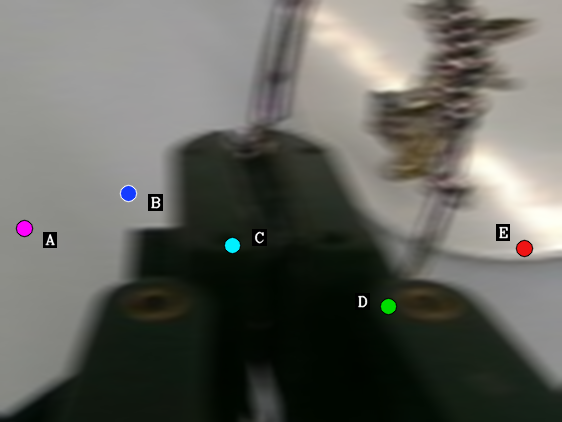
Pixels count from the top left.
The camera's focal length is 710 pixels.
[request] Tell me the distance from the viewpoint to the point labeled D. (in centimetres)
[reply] 7.5 centimeters.
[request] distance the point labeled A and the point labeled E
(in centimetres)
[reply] 21.7 centimeters.
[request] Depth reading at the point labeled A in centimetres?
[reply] 32.6 centimeters.
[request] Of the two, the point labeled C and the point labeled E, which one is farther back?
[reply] The point labeled E.
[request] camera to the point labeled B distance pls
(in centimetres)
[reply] 32.0 centimeters.
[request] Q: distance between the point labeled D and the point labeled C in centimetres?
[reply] 1.8 centimeters.
